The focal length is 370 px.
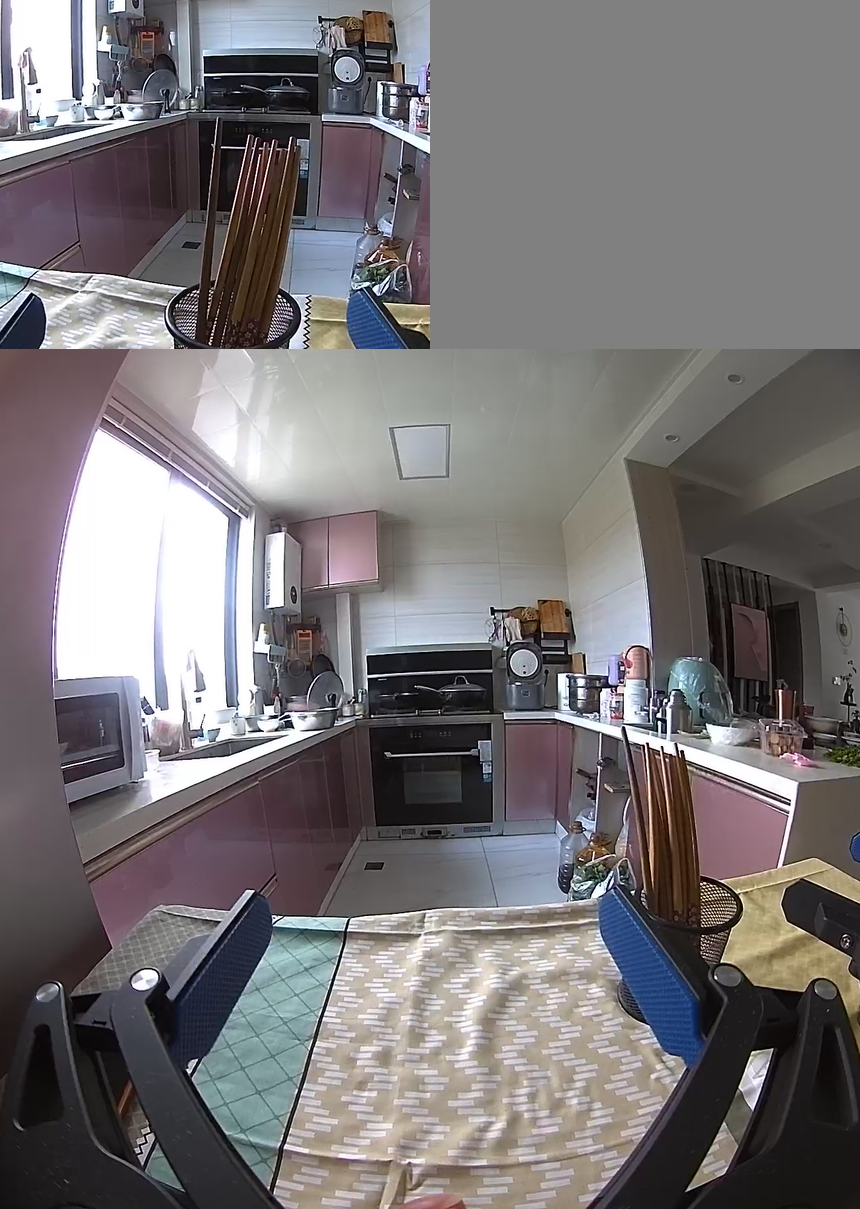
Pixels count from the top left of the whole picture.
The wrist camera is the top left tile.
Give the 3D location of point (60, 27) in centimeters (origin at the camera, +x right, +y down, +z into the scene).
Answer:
(-102.6, -101.2, 222.0)

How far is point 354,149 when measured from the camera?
2.35m

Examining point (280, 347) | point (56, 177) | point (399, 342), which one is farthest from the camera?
point (56, 177)

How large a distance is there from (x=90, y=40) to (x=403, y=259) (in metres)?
2.33

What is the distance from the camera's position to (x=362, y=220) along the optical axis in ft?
8.05

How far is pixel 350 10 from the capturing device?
8.684 ft

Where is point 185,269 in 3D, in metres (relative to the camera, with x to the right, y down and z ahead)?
(-0.162, 0.526, 2.011)

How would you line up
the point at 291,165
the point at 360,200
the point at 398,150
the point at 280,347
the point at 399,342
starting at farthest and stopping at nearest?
1. the point at 360,200
2. the point at 398,150
3. the point at 291,165
4. the point at 280,347
5. the point at 399,342

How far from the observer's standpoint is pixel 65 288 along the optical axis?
0.42 m

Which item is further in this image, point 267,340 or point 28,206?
point 28,206

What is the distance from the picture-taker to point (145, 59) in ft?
9.41

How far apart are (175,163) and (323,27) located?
1.59 metres

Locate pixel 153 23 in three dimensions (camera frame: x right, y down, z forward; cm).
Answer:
(-50.7, -128.4, 293.6)

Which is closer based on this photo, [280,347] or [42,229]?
[280,347]

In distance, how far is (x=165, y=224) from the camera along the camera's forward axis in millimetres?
2282

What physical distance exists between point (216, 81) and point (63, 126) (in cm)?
135.3

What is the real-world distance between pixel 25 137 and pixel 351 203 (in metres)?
2.06

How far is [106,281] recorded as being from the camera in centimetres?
43.4

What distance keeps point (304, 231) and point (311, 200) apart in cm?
22.1

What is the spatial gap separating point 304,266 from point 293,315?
1.89 metres

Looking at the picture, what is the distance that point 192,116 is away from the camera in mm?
2541

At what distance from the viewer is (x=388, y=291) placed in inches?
48.02

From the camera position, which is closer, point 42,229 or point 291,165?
point 291,165
